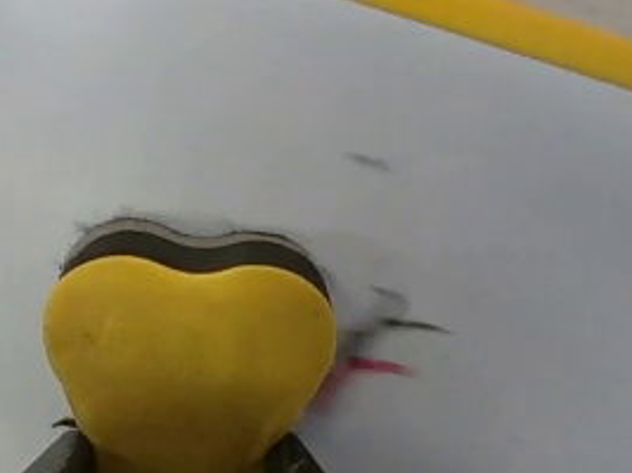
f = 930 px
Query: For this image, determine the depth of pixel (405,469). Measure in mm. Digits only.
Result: 161
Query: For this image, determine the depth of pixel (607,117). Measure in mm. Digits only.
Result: 143
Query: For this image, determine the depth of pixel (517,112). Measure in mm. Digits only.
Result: 140
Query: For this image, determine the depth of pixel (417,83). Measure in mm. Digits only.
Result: 134
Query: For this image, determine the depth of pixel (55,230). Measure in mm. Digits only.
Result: 141
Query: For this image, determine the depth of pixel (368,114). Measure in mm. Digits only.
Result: 134
